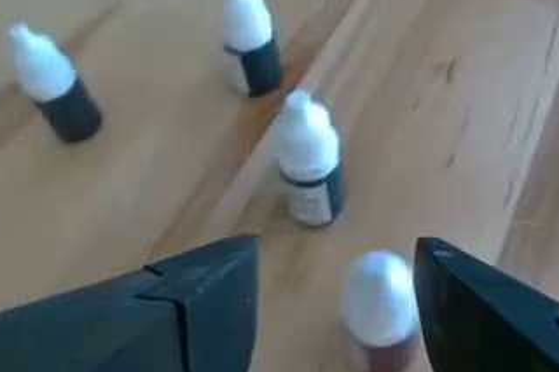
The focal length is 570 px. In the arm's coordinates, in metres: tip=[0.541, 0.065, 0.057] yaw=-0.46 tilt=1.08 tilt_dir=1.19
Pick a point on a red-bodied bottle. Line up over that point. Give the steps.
Red-bodied bottle: pixel (383, 310)
Going straight down, the gripper lands at: (353, 325)
Gap right in the image ≈ 0.007 m
Gap up in the image ≈ 0.001 m
Image right, in the arm's axes = (cos(yaw), sin(yaw)) = (cos(-0.46), sin(-0.46)) = (0.896, -0.444)
Image up, in the arm's axes = (-sin(yaw), cos(yaw)) = (0.444, 0.896)
Move = gap right × image right + gap up × image up = 0.007 × (0.896, -0.444) + 0.001 × (0.444, 0.896) = (0.007, -0.002) m
New position = tip + move = (0.541, 0.065) + (0.007, -0.002) = (0.548, 0.063) m
Length of the move = √(0.007² + (-0.002)²) = 0.007 m
Lined up already (within 0.02 m)? 0.007 < 0.02, so yes
